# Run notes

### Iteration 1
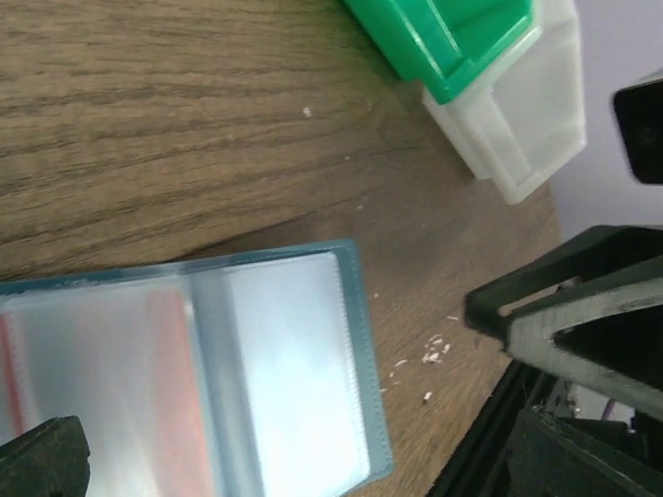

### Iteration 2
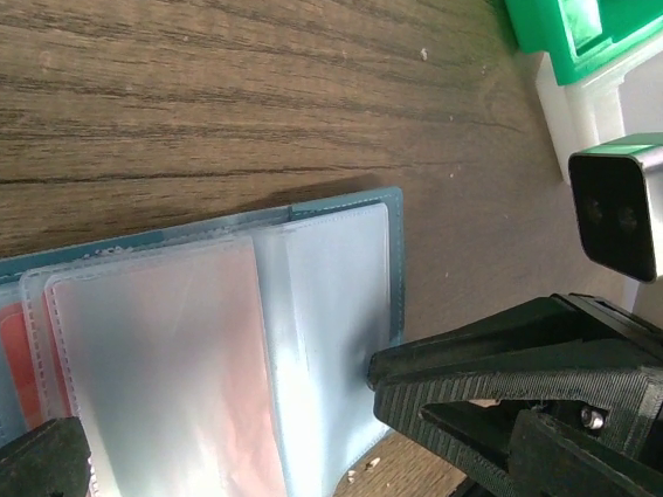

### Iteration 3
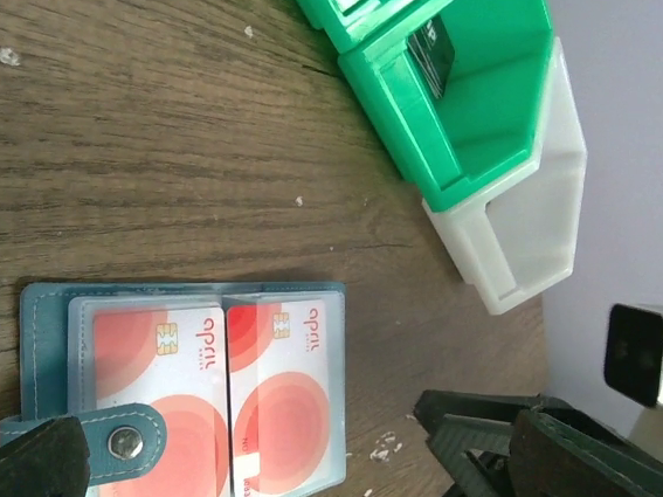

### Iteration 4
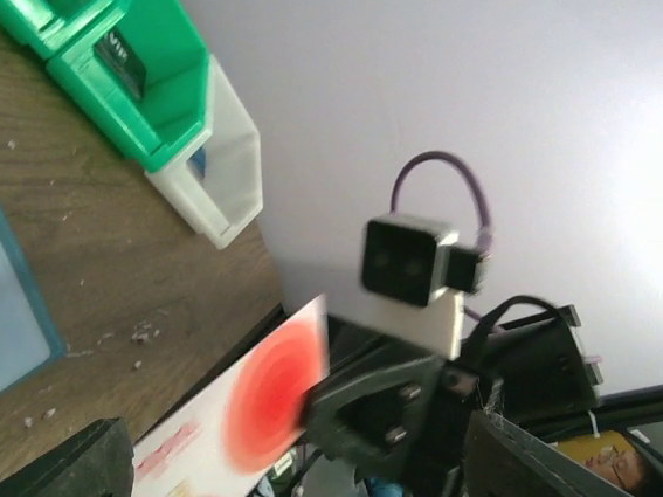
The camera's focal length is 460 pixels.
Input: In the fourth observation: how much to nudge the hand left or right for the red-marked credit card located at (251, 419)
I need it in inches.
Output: Left: 0.6 inches
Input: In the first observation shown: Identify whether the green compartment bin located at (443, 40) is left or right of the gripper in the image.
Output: Right
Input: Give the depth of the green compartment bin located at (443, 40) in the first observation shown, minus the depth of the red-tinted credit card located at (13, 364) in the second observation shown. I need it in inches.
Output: 6.7 inches
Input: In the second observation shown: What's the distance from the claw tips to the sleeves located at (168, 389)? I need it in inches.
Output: 1.4 inches
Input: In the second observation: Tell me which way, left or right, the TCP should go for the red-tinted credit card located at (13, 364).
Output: Left
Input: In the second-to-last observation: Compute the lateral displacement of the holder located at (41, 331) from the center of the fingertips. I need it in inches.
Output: Left: 3.2 inches
